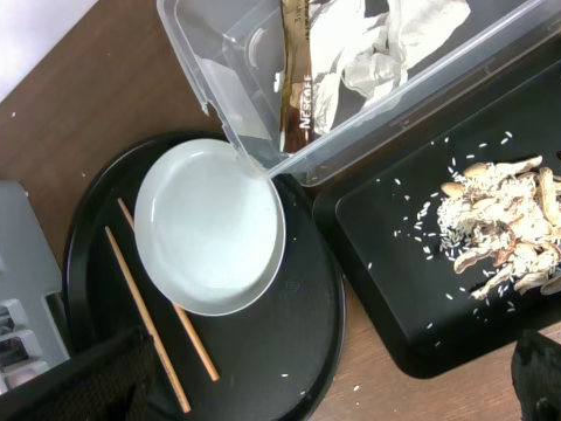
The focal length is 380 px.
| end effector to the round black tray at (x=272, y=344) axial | 23 centimetres |
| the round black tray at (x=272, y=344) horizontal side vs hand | left |
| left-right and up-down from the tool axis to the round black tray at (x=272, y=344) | left by 6 centimetres; down by 22 centimetres |
